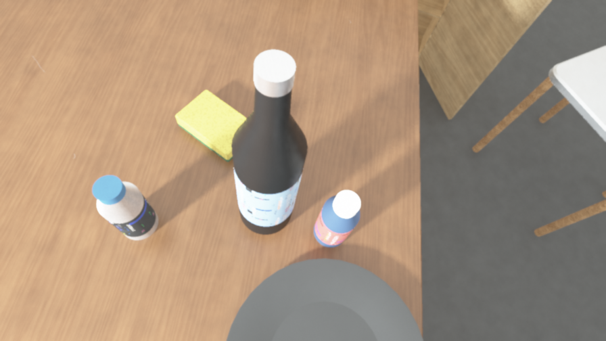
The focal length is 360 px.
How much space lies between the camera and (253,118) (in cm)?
31.2

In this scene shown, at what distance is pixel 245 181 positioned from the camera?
0.368m

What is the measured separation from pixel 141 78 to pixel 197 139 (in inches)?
6.07

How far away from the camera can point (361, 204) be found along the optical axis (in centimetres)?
54.9

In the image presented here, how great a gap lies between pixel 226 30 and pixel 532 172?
4.408 ft

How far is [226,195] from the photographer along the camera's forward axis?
0.531m

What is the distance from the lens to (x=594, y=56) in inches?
43.59

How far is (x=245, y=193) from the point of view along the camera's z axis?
0.399 m

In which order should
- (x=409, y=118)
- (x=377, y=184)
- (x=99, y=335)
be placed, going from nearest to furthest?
(x=99, y=335), (x=377, y=184), (x=409, y=118)

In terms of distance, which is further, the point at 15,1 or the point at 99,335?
the point at 15,1

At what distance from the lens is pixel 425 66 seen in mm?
1592

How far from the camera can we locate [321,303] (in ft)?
1.563

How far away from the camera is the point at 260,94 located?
0.898ft

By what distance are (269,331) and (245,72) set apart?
420mm

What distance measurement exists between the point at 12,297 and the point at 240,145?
1.184 feet

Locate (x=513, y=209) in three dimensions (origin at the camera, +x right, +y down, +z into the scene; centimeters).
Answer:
(79.1, 14.7, 136.8)

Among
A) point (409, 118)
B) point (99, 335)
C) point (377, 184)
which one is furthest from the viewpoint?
point (409, 118)

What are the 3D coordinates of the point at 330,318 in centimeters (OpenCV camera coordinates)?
(3.5, 19.1, 47.0)

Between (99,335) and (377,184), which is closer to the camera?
(99,335)

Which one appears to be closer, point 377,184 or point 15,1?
point 377,184

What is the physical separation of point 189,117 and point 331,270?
1.011 feet

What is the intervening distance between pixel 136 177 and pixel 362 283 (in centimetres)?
35.3

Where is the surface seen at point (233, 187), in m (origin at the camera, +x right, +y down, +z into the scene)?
(-0.103, 0.025, 0.539)
